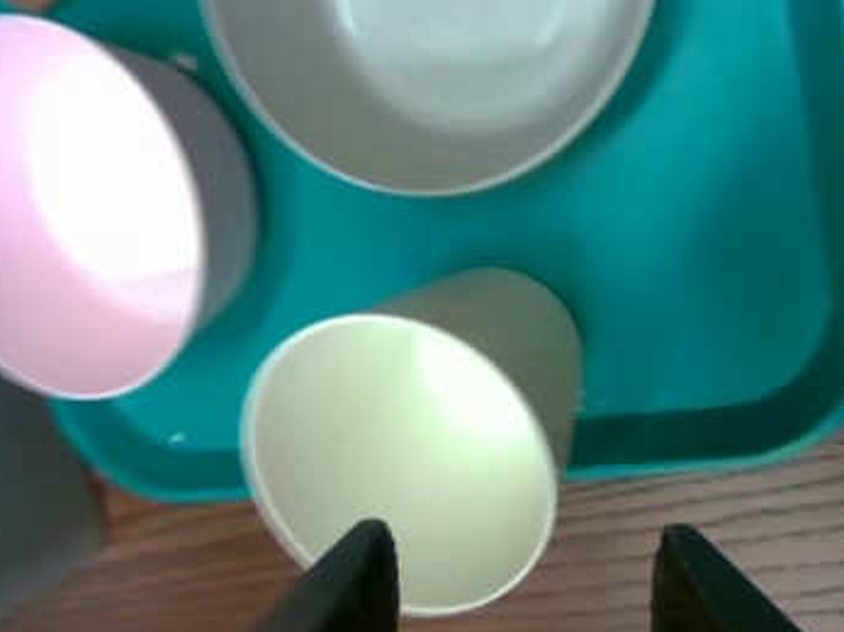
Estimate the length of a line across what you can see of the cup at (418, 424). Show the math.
Physical span: about 7.3 cm
Opposite edges: (378, 307), (481, 603)
Span in pixels = sqrt((481 - 378)^2 + (603 - 307)^2) = 313 px
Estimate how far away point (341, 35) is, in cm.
23.8
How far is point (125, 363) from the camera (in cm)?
26.1
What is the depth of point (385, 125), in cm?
23.1
